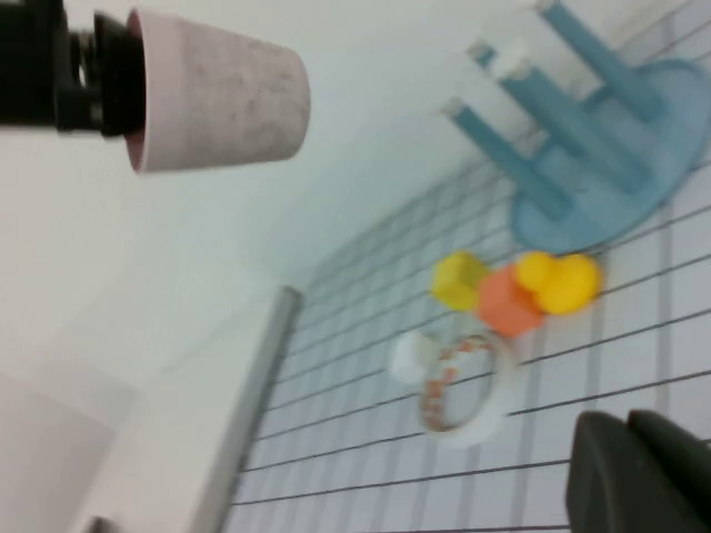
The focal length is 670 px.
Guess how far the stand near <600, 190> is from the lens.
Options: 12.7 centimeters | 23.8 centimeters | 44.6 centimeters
44.6 centimeters
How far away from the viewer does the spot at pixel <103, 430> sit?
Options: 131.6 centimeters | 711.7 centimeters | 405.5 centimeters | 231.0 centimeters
131.6 centimeters
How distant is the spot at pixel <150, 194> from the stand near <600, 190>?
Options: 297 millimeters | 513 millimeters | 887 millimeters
513 millimeters
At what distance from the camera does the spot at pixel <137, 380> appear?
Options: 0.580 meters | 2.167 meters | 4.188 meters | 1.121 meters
1.121 meters
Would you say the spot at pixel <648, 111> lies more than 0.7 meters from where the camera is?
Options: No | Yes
No
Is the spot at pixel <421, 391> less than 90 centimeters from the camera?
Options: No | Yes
Yes
